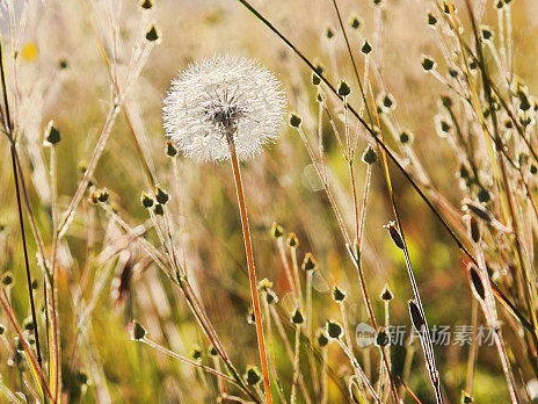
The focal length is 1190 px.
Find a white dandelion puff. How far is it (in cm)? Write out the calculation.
Pixel: (224, 108)
Edge pixels: (165, 120), (285, 96)
Size in the image = √((285 − 165)² + (120 − 96)²) = 122 px
True size ≈ 4.7 cm
Depth = focal length × true size / size in the image = 1190 × 4.7 / 122 = 45.8 cm
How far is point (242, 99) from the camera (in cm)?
44.7
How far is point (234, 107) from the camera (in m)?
0.45
